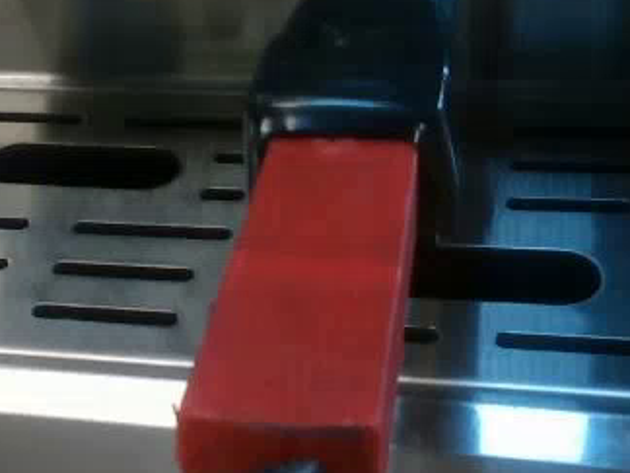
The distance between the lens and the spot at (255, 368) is 12.2 cm.
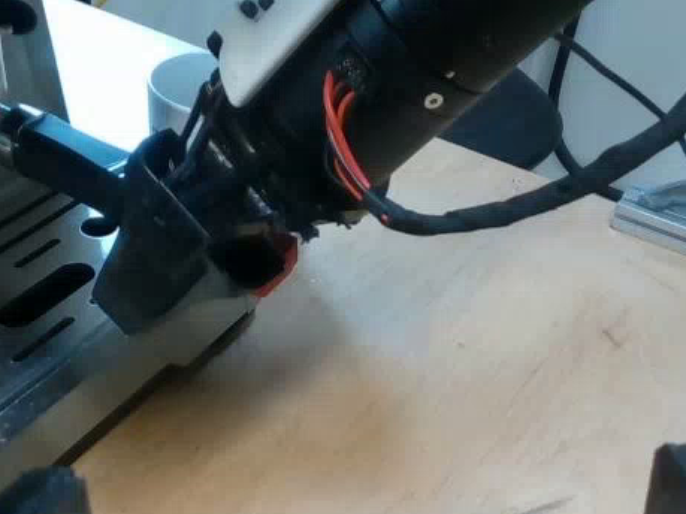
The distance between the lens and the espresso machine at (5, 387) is 38.6 cm.
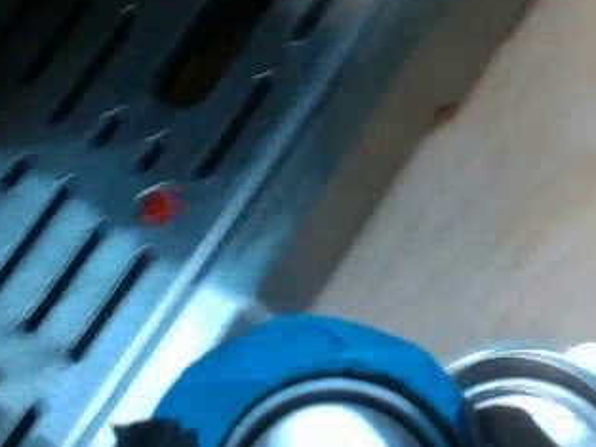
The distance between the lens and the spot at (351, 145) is 31.2 cm.
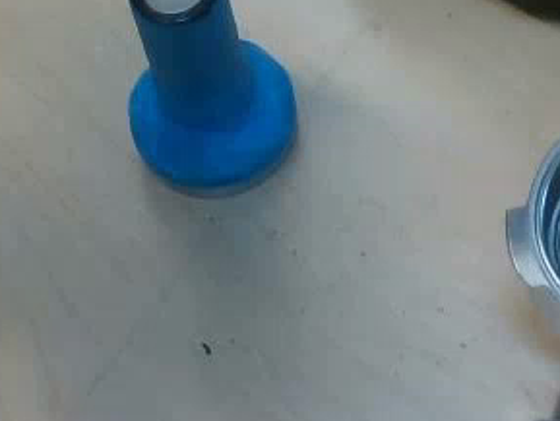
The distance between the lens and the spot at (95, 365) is 33.7 cm.
